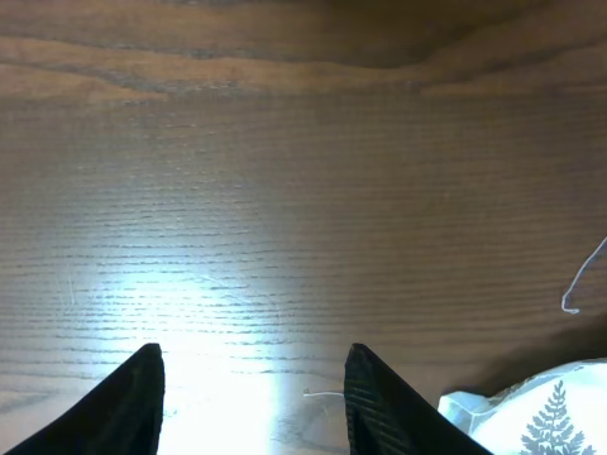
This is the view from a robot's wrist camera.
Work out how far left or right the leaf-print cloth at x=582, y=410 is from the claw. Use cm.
19.5 centimeters right
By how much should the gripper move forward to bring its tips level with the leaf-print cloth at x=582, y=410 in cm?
10.4 centimeters
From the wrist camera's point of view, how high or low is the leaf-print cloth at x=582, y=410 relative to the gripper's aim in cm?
13.0 centimeters down
